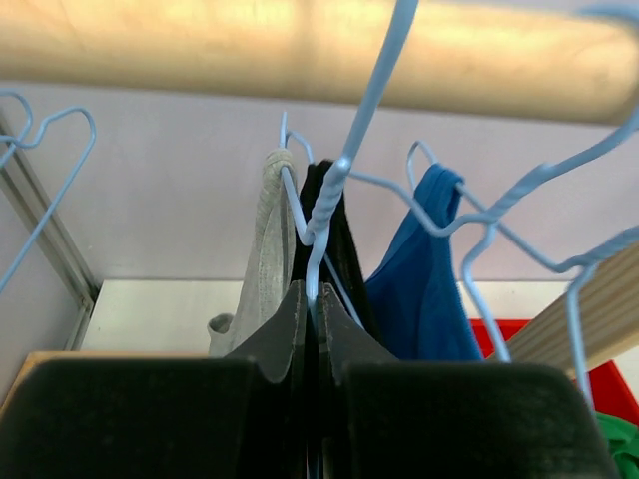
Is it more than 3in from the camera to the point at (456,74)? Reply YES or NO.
YES
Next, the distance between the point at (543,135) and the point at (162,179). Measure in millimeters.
520
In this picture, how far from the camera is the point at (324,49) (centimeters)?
9.4
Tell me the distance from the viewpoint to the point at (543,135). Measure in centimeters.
51.9
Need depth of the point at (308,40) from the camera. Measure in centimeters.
9.3
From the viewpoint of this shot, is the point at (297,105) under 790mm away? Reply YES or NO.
YES
